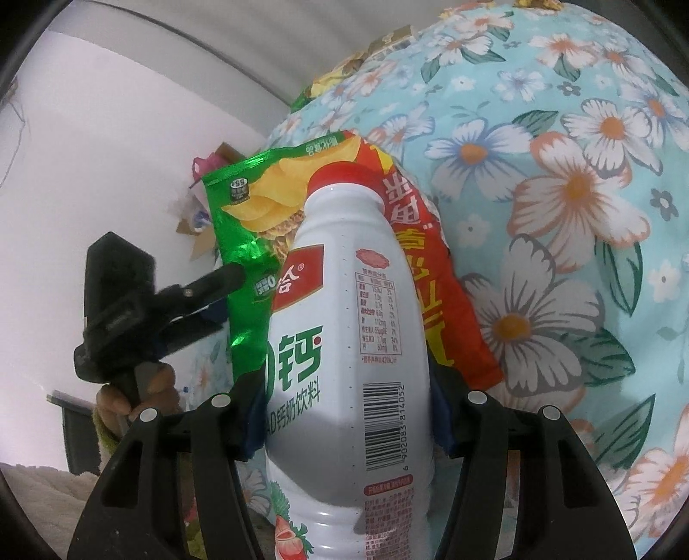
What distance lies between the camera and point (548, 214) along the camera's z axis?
0.11 metres

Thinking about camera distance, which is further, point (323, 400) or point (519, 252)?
point (519, 252)

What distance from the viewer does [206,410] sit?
0.228 ft

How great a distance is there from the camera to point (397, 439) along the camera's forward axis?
72mm

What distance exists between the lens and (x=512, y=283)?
0.378 feet

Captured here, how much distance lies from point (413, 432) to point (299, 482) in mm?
40

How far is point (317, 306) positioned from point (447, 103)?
0.664ft

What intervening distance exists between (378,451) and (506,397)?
0.07 metres

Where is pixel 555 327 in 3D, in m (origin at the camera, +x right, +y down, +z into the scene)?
(0.095, 0.018, 0.094)

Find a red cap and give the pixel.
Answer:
[346,174]

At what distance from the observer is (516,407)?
0.311 ft

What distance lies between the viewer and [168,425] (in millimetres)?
63

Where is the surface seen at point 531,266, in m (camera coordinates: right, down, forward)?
(0.091, -0.010, 0.110)

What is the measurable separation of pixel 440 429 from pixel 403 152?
0.650ft

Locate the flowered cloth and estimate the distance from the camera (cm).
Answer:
(560,172), 10.6 cm

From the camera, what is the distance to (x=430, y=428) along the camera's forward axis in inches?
3.18

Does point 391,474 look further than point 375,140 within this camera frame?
No

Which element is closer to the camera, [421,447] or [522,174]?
[421,447]

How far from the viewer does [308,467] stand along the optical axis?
6.6cm
